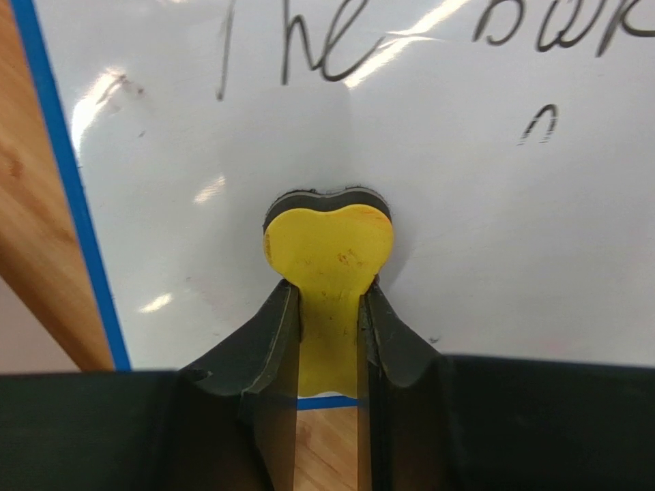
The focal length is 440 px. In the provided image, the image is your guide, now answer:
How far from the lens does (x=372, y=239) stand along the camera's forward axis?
0.126 metres

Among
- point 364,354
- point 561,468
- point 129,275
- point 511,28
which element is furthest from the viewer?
point 129,275

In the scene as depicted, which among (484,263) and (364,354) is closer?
(364,354)

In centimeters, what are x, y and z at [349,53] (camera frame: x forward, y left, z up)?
(13.4, -0.7, 5.9)

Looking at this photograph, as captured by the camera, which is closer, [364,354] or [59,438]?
[59,438]

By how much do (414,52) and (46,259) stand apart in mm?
221

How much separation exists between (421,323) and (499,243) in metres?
0.043

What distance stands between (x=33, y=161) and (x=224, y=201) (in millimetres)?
176

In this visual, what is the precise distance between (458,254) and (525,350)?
5.5 centimetres

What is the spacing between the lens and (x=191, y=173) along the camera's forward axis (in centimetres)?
15.0

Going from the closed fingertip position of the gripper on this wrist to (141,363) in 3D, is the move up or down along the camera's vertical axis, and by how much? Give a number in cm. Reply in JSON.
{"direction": "down", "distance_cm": 3.1}

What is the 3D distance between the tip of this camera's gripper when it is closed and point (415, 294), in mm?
39

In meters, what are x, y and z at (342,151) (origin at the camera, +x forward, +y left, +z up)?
(0.145, -0.005, 0.031)

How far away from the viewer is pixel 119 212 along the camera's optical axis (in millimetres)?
154

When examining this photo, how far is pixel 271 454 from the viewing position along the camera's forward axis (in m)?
0.085

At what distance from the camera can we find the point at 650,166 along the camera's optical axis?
5.92 inches

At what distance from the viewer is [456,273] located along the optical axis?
0.540ft

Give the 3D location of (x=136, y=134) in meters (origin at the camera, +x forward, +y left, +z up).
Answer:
(0.144, 0.063, 0.037)

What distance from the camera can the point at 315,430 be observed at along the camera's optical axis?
210mm

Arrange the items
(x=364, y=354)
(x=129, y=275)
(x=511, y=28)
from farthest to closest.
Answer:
(x=129, y=275) > (x=511, y=28) > (x=364, y=354)

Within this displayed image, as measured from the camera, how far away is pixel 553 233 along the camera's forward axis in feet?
0.525

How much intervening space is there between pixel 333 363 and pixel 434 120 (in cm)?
8.4

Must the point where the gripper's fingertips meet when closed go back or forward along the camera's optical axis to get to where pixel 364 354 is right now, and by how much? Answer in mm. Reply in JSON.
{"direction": "back", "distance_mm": 41}

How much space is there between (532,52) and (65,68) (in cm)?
14.6

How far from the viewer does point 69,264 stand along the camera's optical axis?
0.238 meters

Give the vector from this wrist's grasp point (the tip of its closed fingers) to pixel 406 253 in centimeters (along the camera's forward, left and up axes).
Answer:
(1.0, -3.0, 1.4)
